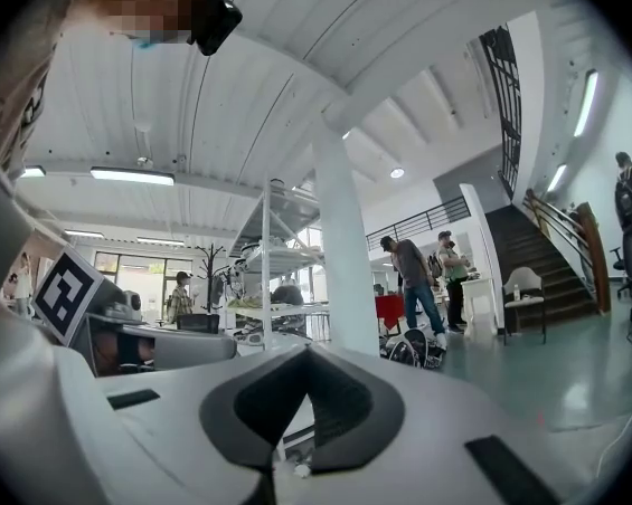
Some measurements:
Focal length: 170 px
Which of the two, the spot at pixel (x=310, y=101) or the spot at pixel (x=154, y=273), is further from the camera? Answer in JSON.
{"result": "spot at pixel (x=154, y=273)"}
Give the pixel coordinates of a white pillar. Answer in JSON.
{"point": [345, 263]}
